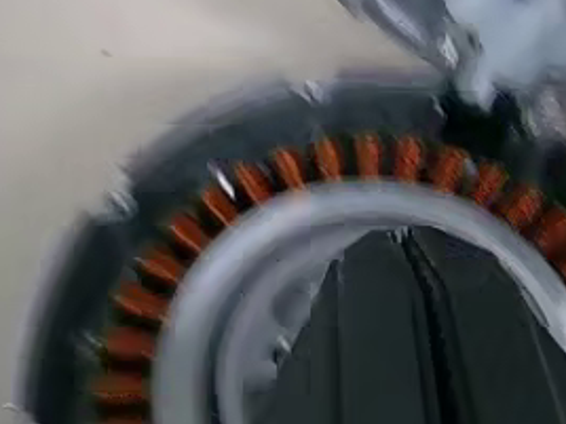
the motor housing near (144,391) depth (from camera) (millimeters) = 110
the point at (155,241) depth (from camera) (millimeters) = 120
the point at (239,39) depth (from camera) (millimeters) = 155
